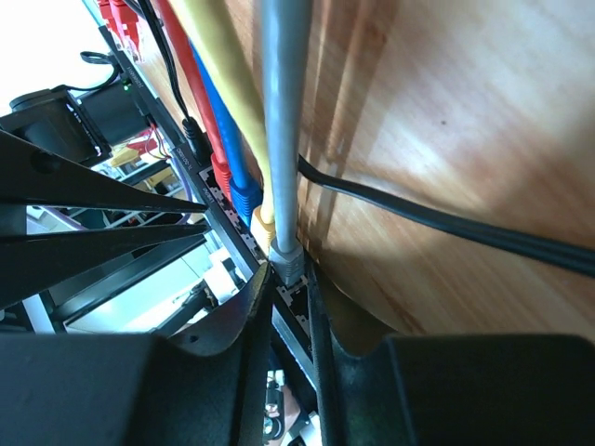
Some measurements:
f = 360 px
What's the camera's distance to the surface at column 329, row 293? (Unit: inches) 4.3 in
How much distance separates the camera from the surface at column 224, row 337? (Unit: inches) 2.9 in
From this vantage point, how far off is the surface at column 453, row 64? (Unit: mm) 41 mm
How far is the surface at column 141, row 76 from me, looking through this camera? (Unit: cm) 40.1 cm
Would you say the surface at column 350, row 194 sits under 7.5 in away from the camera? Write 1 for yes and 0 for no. 1
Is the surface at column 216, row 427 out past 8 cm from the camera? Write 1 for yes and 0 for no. 0
